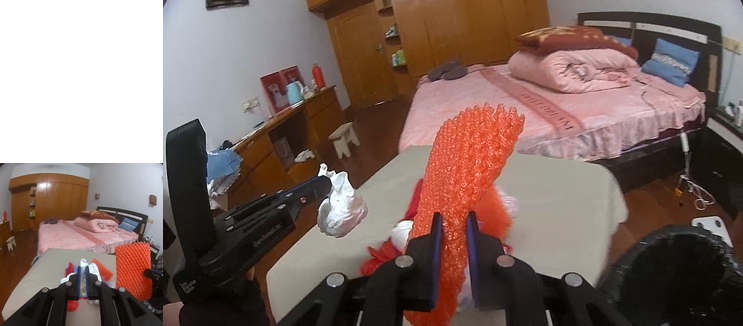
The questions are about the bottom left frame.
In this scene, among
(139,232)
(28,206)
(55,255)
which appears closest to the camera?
(55,255)

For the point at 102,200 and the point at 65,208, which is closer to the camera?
the point at 102,200

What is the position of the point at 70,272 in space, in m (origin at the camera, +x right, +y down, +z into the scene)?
(-0.049, 0.119, 0.317)

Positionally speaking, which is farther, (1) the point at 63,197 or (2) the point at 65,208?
(2) the point at 65,208

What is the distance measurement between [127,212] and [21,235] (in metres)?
3.633

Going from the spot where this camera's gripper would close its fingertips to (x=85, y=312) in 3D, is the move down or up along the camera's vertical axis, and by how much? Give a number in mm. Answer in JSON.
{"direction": "down", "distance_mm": 190}

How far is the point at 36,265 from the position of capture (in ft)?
1.231

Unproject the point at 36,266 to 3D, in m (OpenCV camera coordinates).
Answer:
(-0.255, 0.120, 0.366)

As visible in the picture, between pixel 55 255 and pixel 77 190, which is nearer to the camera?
pixel 55 255

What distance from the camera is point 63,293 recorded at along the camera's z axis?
6.1 centimetres

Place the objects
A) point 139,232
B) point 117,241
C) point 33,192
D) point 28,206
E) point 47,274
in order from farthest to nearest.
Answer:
1. point 28,206
2. point 33,192
3. point 139,232
4. point 117,241
5. point 47,274

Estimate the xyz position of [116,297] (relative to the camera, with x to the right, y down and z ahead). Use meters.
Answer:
(0.036, 0.054, 0.058)

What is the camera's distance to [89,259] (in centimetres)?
47.9

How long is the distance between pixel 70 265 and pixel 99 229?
1000 millimetres

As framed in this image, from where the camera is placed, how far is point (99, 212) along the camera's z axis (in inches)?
52.08

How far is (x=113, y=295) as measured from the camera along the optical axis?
0.201ft

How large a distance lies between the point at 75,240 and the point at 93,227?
1.383 ft

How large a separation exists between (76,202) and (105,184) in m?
1.527

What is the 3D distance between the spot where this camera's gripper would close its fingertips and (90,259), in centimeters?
35.9

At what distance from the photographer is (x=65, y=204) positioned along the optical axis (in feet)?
9.421

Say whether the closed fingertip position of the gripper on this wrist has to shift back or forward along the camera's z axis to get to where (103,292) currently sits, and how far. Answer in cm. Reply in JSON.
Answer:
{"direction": "back", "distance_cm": 6.9}

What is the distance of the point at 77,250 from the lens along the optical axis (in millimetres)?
565

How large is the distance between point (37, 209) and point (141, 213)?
3.421 m

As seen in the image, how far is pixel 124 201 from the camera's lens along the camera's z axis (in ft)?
5.578

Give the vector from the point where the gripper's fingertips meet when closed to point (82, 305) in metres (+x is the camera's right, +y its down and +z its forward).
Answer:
(0.000, 0.176, 0.084)

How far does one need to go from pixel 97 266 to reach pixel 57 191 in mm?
3264

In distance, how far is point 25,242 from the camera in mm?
1798
